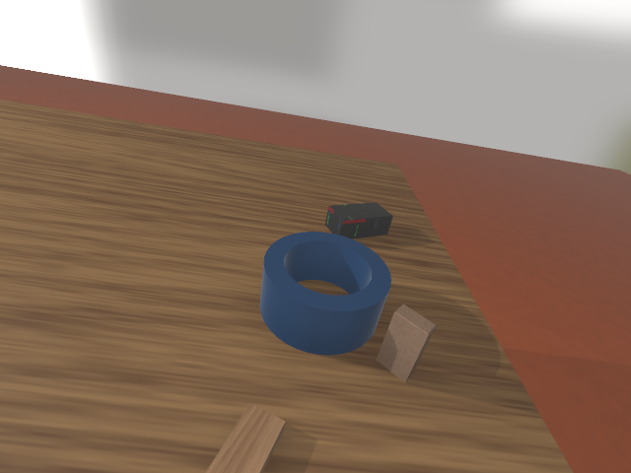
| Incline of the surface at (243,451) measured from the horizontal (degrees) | 0 |
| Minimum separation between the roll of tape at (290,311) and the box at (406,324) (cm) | 1.6 |
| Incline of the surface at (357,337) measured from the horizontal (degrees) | 90 |
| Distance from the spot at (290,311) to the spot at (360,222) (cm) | 19.5 |
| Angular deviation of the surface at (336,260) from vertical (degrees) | 0 |
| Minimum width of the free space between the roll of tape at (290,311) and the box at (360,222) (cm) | 6.8 |
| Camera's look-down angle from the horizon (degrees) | 31 |
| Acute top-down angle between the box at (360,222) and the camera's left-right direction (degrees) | 25 |
